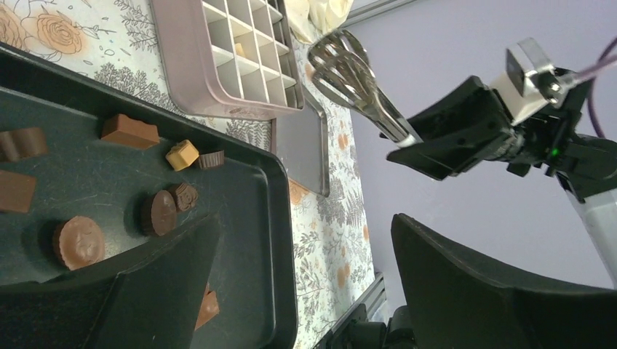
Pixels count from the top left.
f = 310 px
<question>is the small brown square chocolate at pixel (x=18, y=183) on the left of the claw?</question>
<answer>Yep</answer>
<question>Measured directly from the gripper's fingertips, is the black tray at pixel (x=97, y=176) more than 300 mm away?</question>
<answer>Nope</answer>
